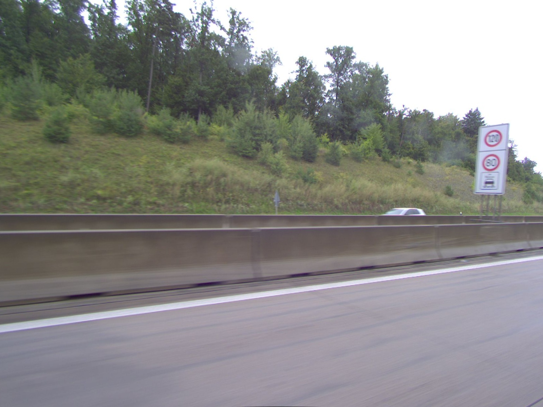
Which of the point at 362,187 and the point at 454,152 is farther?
the point at 362,187

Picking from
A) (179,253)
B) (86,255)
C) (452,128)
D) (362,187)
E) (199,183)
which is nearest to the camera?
(86,255)

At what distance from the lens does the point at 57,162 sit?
28.5 meters

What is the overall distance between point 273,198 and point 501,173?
1979 centimetres

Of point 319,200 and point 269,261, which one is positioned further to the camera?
point 319,200

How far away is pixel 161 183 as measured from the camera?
30343 mm

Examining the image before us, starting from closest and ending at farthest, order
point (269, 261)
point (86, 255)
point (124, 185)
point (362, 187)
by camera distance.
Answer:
1. point (86, 255)
2. point (269, 261)
3. point (124, 185)
4. point (362, 187)

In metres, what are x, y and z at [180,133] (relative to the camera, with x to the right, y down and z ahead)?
(-10.76, -7.92, 39.89)

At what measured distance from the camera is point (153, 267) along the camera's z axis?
19.5ft

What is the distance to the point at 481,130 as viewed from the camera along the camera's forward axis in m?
14.5

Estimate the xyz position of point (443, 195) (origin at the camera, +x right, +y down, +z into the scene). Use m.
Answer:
(7.94, -0.35, 15.26)

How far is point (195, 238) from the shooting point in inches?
248

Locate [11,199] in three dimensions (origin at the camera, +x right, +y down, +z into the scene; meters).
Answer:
(-18.06, -0.26, 23.74)

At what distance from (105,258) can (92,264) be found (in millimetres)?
207

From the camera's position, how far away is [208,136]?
43.9m

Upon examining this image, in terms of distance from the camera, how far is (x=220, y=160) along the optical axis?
37799 millimetres

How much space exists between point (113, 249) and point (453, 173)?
14617 millimetres

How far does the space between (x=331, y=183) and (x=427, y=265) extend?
31.2 m

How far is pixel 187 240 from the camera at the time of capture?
245 inches

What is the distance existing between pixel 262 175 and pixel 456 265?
93.3ft

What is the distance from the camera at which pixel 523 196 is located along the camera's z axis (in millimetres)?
13502

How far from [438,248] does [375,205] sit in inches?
1310

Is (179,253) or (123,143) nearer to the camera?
(179,253)
